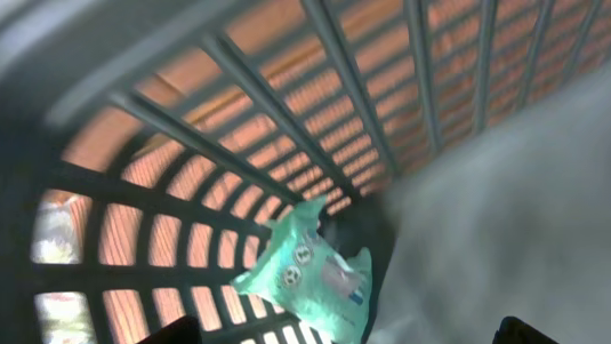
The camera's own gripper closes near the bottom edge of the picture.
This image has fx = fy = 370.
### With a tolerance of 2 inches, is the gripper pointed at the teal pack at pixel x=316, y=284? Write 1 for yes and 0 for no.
0

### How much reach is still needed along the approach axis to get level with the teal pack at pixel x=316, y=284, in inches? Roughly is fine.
5 inches.

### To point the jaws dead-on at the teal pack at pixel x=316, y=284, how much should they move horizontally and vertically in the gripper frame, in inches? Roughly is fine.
Left 1 inch and down 3 inches.

